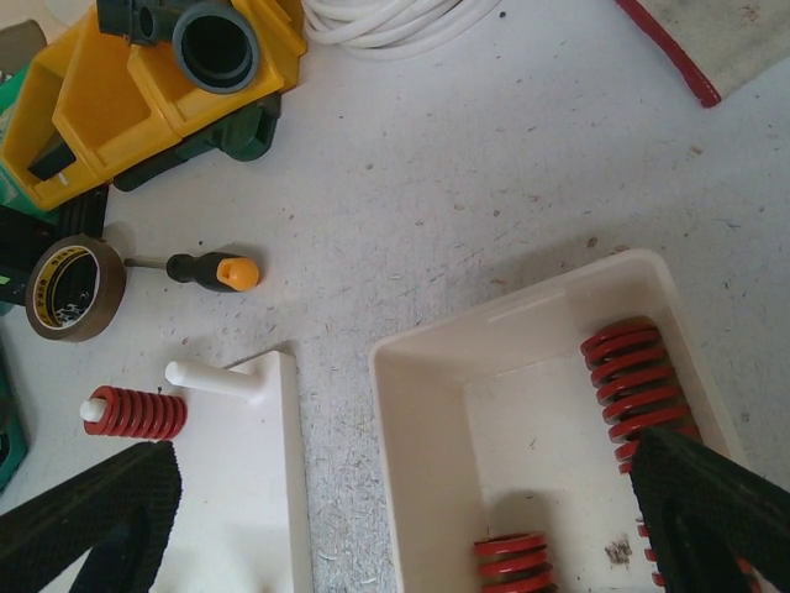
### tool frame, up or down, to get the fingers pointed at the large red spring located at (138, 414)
Move the gripper down.

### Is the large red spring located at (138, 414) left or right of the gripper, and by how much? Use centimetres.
About 15.5 cm to the left, I think.

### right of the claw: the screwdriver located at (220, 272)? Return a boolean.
false

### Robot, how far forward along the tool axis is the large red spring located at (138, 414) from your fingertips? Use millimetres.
I'd say 149 mm.

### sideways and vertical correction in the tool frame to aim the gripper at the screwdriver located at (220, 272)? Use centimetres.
It's 12.1 cm to the left and 6.0 cm down in the gripper's frame.

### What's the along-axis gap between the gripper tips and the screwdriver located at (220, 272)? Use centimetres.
Around 22.3 cm forward.

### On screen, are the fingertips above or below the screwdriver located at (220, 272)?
In the picture, the fingertips are below the screwdriver located at (220, 272).

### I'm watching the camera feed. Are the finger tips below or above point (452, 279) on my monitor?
The finger tips appear below point (452, 279) in the 2D image.

